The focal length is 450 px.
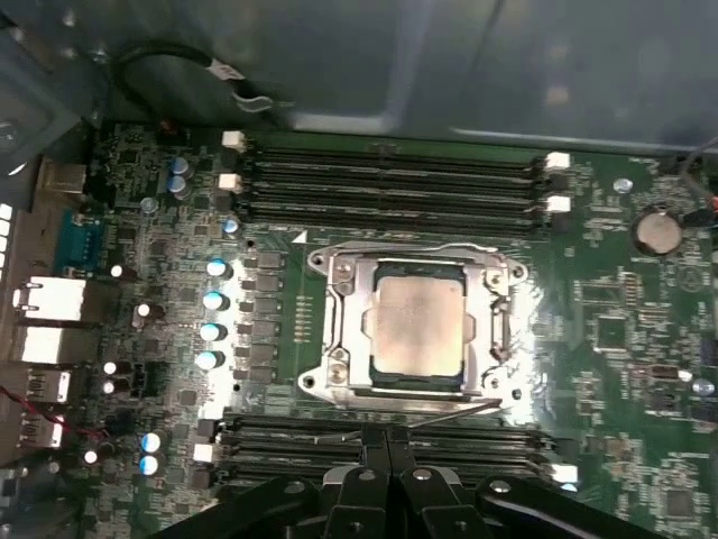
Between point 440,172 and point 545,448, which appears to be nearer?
point 545,448

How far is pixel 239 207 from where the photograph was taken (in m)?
0.197

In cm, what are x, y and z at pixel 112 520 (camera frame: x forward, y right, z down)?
(19.0, -10.5, 10.6)

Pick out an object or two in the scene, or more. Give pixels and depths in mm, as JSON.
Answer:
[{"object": "socket", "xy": [494, 338], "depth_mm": 199}, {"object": "green board", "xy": [629, 450], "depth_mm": 199}, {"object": "silver cover", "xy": [342, 327], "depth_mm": 199}]

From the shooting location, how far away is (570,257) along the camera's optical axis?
0.692ft

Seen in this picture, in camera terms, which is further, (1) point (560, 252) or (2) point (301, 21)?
(1) point (560, 252)

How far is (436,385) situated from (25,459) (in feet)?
0.569

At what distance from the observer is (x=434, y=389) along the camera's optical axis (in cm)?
19.7

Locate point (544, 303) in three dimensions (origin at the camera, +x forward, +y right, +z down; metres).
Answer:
(0.208, 0.088, 0.014)

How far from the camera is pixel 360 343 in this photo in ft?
0.645

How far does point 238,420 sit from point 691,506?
20.5 cm

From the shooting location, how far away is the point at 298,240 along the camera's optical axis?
209 millimetres

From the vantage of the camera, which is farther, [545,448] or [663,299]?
[663,299]

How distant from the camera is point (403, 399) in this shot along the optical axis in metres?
0.198

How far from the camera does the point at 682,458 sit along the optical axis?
7.85 inches

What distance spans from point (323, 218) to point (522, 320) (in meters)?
0.104

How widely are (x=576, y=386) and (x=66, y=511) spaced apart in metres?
0.229

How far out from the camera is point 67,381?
18.3cm
